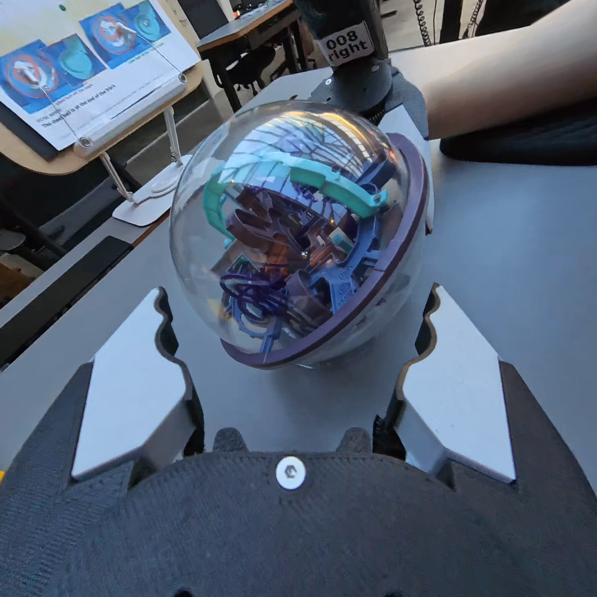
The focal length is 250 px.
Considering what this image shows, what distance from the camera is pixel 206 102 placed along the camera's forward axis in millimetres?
4073

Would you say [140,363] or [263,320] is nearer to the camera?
[140,363]

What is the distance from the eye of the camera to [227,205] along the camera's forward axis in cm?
11.9

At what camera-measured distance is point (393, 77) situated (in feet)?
0.65

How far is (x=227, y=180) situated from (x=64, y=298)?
448mm

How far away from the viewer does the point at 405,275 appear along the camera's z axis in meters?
0.12

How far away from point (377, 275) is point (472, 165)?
30.2cm

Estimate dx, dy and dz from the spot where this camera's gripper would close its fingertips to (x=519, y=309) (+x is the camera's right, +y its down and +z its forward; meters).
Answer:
(0.171, 0.023, 0.040)

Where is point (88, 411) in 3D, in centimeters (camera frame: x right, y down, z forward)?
(-5.5, 3.0, 6.6)

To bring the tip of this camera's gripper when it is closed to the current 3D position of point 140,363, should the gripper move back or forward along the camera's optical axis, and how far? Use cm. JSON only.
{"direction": "back", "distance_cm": 7.4}

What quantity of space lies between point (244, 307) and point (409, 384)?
0.08 m

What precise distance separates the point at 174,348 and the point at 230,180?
8.0 cm

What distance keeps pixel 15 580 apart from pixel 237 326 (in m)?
0.09

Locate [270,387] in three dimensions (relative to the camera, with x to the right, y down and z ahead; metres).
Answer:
(-0.025, 0.077, 0.217)

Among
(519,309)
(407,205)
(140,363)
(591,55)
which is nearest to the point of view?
(140,363)

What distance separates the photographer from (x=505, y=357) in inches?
7.00

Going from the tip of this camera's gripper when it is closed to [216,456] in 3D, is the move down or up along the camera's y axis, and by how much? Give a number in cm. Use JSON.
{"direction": "down", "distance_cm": 4.8}

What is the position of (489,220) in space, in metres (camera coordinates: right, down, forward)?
(0.188, -0.077, 0.247)

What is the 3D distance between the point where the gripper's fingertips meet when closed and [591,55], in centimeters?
35.3

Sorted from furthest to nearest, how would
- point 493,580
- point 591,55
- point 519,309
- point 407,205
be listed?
point 591,55 → point 519,309 → point 407,205 → point 493,580

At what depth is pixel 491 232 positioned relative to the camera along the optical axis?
0.24 metres

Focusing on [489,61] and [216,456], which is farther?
[489,61]

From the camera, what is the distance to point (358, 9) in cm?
16.9

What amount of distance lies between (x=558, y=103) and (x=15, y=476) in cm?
46.6

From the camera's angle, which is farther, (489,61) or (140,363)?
(489,61)

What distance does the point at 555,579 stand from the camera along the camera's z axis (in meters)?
0.04

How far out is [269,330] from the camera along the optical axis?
122mm
